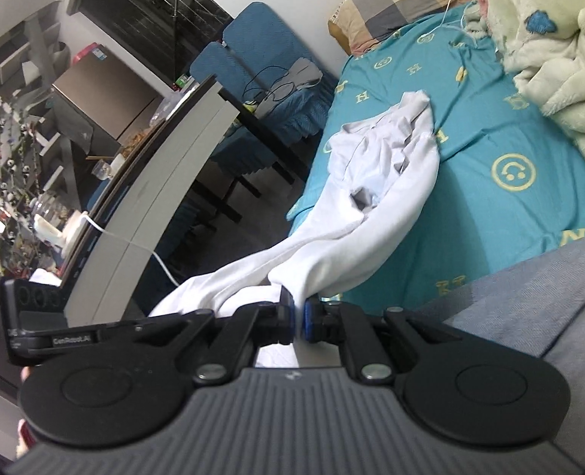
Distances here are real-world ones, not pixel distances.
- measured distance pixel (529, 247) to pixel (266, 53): 158.4 centimetres
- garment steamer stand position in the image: Not in frame
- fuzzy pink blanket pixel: Not in this picture
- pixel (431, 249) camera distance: 35.8 centimetres
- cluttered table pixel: (168, 170)
